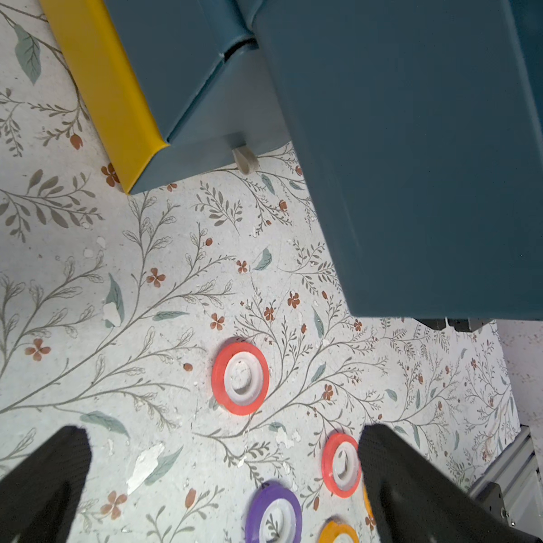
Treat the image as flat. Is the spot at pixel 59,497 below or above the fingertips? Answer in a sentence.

The spot at pixel 59,497 appears below the fingertips in the image.

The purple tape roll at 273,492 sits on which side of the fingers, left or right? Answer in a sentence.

To reach the purple tape roll at 273,492, the hand has to go right.

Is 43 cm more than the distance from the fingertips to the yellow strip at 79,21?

yes

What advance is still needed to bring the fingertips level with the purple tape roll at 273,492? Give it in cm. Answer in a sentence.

For the fingertips to be even with the purple tape roll at 273,492, the arm must advance 8.4 cm.

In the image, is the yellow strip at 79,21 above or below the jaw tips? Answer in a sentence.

In the image, the yellow strip at 79,21 is above the jaw tips.

